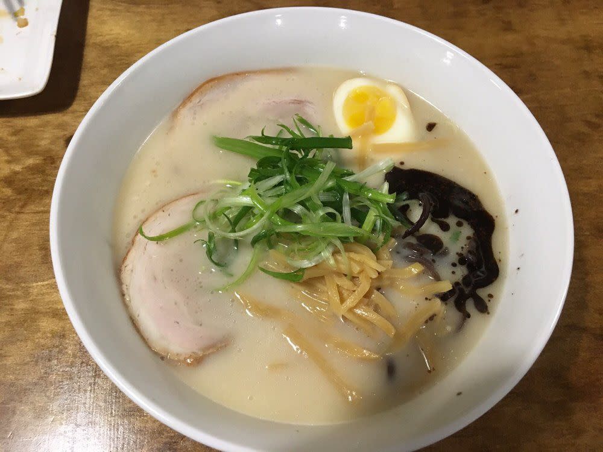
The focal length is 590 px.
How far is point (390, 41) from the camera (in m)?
0.284
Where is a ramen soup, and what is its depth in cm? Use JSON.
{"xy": [310, 243], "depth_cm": 25.4}
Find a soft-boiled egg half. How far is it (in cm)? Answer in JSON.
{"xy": [374, 111], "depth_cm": 29.2}
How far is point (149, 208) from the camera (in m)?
0.275
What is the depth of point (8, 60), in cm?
32.5
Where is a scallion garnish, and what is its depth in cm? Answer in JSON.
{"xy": [295, 201], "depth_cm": 25.1}
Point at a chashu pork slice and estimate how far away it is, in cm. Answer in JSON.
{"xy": [171, 289], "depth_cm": 25.8}
